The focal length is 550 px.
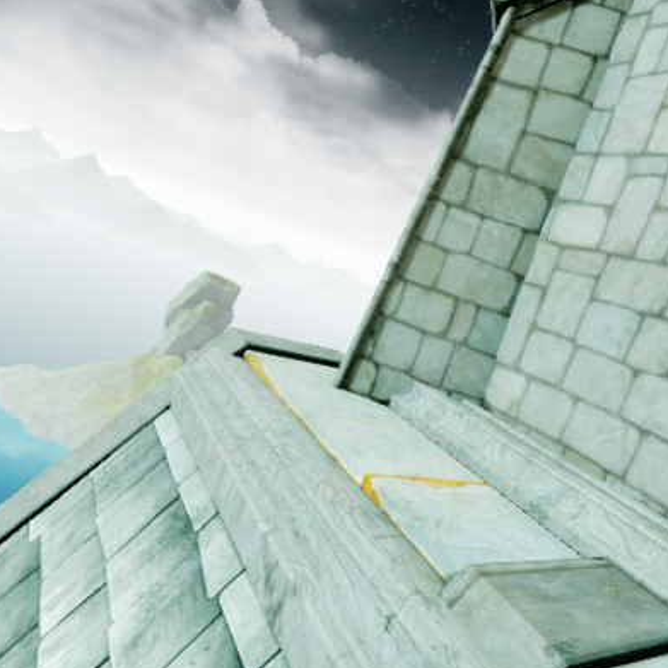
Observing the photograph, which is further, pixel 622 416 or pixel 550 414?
pixel 550 414

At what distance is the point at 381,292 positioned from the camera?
4.71m

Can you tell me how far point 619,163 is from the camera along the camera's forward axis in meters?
3.80

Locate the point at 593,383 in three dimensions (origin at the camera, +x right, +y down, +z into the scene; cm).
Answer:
(182, 35, 360)

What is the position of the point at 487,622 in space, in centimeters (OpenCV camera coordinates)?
(61, 115, 207)

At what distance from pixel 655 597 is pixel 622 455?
3.34 feet

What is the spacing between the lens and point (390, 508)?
2864 mm

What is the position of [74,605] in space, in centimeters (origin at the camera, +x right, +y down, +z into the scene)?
(-162, 174, 367)

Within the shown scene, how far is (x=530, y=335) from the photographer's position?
166 inches

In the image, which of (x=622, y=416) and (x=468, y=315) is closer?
(x=622, y=416)

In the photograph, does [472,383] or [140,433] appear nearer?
[472,383]

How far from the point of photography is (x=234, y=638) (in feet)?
8.96

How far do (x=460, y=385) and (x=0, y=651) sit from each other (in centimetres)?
368

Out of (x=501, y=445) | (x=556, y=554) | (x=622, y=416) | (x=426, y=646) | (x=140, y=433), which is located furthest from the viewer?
(x=140, y=433)

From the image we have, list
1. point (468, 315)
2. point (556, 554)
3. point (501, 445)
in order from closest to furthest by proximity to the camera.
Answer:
1. point (556, 554)
2. point (501, 445)
3. point (468, 315)

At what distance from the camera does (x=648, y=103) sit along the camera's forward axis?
3703 millimetres

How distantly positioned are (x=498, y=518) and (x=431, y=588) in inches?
36.2

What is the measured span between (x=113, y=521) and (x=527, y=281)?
366 centimetres

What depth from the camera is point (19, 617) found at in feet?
12.9

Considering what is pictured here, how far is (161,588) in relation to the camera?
3.33 m

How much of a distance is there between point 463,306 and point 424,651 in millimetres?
2987

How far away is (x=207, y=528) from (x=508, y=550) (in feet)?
6.11

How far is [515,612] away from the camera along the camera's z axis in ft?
6.69
